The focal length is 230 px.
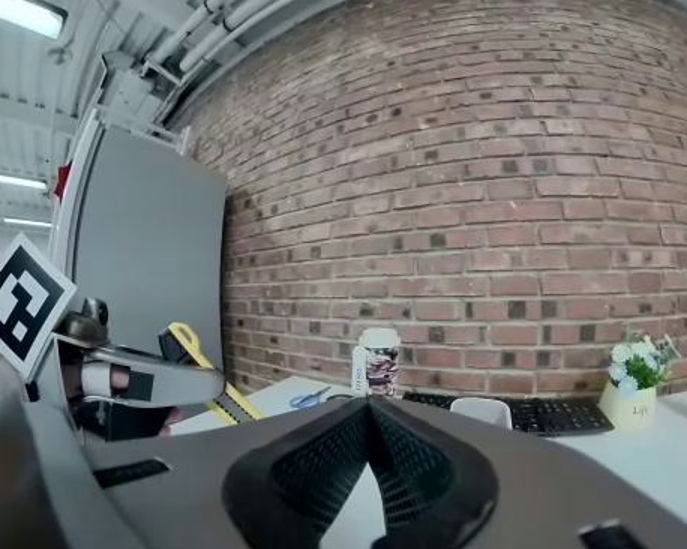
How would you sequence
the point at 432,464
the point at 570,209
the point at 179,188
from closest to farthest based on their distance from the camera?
the point at 432,464 < the point at 570,209 < the point at 179,188

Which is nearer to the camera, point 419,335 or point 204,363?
point 204,363

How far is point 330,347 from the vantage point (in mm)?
649

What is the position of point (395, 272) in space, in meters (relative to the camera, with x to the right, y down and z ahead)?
(0.132, -0.006, 0.570)

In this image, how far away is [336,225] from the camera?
66.3cm

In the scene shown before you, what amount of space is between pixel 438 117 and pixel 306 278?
61.1 cm

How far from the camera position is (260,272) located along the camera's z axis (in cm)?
80.8

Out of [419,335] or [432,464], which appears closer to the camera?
[432,464]

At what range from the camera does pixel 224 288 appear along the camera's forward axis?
3.002 feet

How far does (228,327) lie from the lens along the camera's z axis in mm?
890

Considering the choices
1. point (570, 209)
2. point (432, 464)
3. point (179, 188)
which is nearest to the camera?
point (432, 464)

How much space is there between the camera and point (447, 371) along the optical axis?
488mm

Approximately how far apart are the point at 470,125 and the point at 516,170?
177 mm

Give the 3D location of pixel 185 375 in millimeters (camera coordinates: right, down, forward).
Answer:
(-118, 72, 143)

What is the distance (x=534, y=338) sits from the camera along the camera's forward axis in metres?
0.396

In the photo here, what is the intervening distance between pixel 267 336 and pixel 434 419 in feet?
2.557

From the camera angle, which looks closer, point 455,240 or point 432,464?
point 432,464

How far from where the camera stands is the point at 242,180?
908 millimetres

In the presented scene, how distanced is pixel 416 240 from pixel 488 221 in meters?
0.182

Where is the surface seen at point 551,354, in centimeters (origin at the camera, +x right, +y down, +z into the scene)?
(46.6, 18.0, 37.2)

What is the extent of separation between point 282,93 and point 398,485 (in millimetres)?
1214

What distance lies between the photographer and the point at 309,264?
701 millimetres

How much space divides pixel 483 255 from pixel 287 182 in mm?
671
